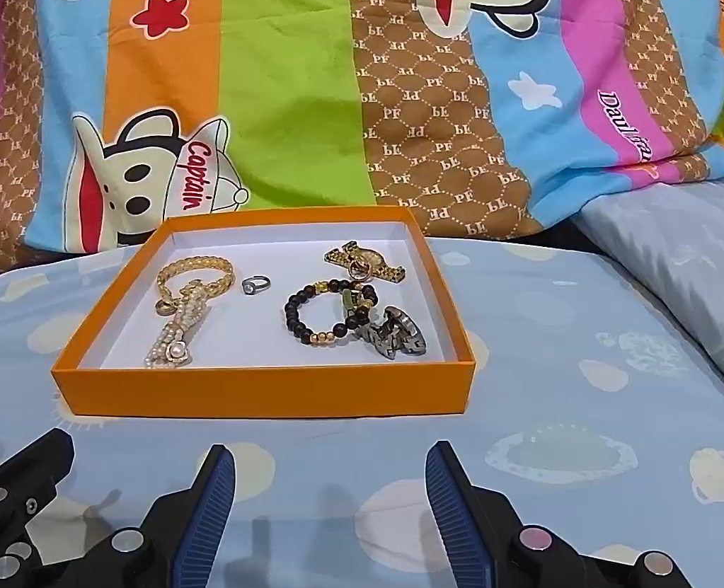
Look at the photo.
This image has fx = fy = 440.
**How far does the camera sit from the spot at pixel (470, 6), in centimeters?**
44.7 centimeters

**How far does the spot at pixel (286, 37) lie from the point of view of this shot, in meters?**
0.420 meters

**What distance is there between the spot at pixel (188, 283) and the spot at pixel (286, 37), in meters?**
0.305 meters

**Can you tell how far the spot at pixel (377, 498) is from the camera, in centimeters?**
15.9 centimeters

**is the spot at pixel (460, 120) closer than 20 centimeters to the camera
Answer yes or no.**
no

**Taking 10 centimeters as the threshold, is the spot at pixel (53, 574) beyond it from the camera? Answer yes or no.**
no

